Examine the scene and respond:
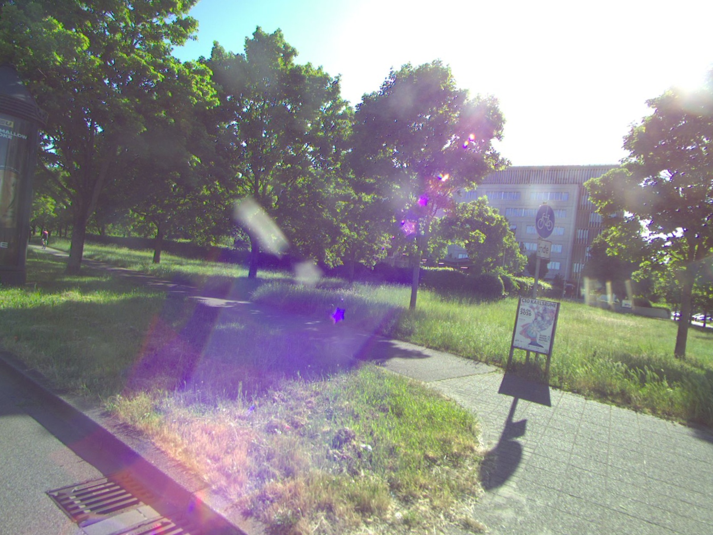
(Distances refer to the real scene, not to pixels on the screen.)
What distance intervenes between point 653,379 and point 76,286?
13.3 meters

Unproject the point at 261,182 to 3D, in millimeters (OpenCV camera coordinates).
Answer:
(-5014, -4346, 23516)

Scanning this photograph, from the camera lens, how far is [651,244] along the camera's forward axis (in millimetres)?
14628

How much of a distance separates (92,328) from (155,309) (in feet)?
7.24

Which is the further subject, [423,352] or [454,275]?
[454,275]

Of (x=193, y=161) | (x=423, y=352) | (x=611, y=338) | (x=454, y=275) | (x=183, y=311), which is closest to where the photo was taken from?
(x=423, y=352)

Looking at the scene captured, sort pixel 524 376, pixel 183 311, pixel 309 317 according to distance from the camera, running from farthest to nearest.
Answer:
pixel 309 317
pixel 183 311
pixel 524 376

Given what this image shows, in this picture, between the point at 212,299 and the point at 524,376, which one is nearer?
the point at 524,376

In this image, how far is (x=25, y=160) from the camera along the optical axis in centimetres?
1080

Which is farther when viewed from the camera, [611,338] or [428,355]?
[611,338]

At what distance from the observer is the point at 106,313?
750 cm

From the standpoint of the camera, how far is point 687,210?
1234cm

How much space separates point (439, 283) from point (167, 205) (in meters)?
23.5

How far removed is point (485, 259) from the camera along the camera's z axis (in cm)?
4125

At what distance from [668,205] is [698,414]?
9.22m

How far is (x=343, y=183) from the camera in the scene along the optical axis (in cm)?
2523

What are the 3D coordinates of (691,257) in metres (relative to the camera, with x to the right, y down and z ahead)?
(11.04, -0.30, 14.44)

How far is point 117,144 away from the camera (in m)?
15.3

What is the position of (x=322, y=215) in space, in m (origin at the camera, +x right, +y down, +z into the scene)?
(-1.84, -2.76, 24.17)

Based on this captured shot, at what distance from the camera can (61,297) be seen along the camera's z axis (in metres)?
9.13

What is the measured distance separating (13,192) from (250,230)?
47.2ft

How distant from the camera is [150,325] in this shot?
262 inches

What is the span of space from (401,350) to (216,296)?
28.6 feet
